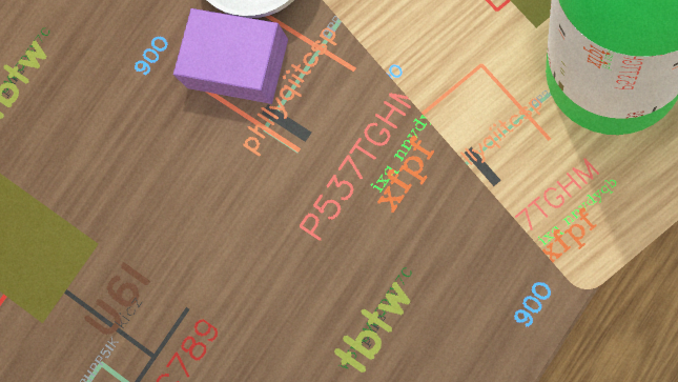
Operator: Please estimate how far the point at 58,114 lies from the block at 231,56. A rough figure will do.
Robot: 14 centimetres.
Operator: What's the camera depth reading for the block at 231,56? A rough figure will do.
Robot: 68 centimetres.
Operator: From this vantage point, how far off is the point at 662,24? A rough figure will do.
Robot: 46 centimetres.
Operator: Can you tell how far the point at 108,173 is from the camera? A rough figure will do.
Robot: 71 centimetres.
Operator: Estimate depth: the point at 565,27. A rough figure will do.
Robot: 53 centimetres.
Operator: If I drew a straight line from the point at 464,126 to the point at 662,24, how long would it be? A rough figure will do.
Robot: 22 centimetres.
Operator: The point at 464,126 — depth? A rough figure will do.
Robot: 67 centimetres.
